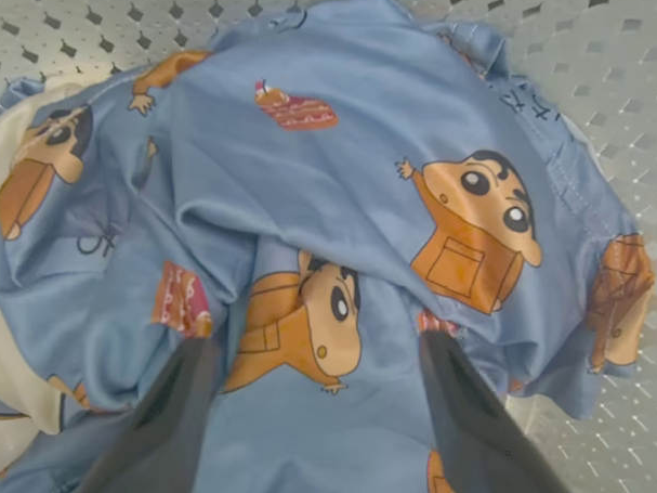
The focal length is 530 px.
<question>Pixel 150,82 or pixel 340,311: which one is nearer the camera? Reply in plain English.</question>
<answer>The closer one is pixel 340,311.</answer>
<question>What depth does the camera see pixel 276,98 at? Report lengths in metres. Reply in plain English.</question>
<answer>0.151 m.</answer>
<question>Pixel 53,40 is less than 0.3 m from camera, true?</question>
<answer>yes</answer>
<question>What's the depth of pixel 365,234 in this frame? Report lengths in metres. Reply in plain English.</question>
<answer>That's 0.137 m.</answer>
